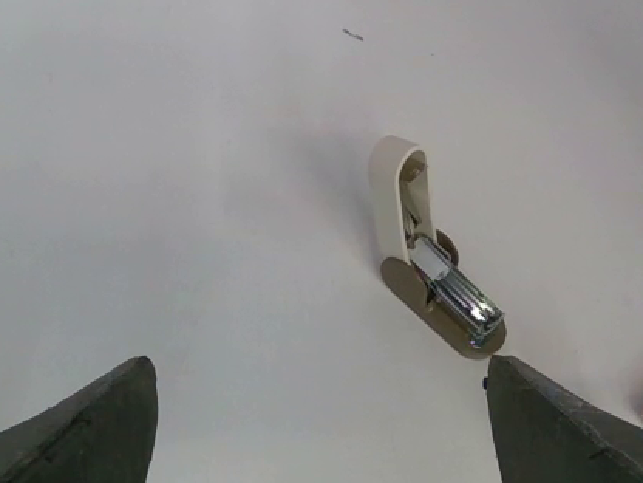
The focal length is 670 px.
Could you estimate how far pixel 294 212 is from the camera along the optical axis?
322 millimetres

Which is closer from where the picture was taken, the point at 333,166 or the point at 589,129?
the point at 333,166

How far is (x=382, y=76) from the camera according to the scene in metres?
0.372

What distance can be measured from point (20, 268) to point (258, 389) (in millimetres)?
113

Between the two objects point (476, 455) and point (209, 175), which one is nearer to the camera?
point (476, 455)

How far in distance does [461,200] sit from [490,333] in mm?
78

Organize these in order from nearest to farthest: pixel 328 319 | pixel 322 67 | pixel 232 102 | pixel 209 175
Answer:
1. pixel 328 319
2. pixel 209 175
3. pixel 232 102
4. pixel 322 67

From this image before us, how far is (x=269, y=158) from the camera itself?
333 mm

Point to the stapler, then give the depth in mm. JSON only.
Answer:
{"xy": [432, 267], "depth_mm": 297}

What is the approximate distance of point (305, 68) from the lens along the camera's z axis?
1.192 feet

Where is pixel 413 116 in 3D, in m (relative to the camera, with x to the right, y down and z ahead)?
(0.049, -0.066, 0.363)

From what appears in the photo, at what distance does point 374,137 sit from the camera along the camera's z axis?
35.1cm

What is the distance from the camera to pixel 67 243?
29.3 cm

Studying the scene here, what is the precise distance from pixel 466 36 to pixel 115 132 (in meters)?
0.208

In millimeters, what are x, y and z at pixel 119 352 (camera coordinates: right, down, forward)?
(-84, 46, 276)

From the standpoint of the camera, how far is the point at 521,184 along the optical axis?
0.356 metres

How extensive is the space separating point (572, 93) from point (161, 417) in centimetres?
29.2

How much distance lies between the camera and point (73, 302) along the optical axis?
11.10 inches
